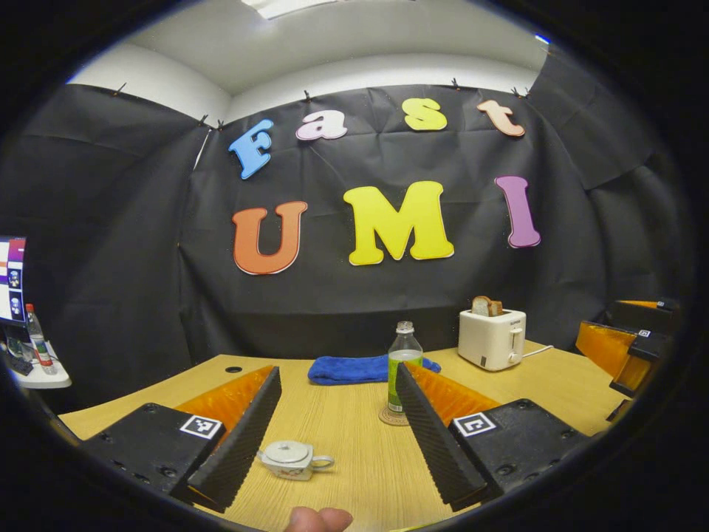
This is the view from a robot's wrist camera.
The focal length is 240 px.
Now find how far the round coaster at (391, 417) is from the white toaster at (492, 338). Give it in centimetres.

Approx. 30.2 centimetres

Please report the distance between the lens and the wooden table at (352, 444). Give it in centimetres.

Approx. 26.8 centimetres

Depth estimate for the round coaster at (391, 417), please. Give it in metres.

Approx. 0.344 metres

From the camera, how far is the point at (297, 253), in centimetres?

Approx. 77.7 centimetres

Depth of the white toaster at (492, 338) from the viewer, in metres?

Approx. 0.458 metres

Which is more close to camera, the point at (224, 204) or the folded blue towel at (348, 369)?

The folded blue towel at (348, 369)

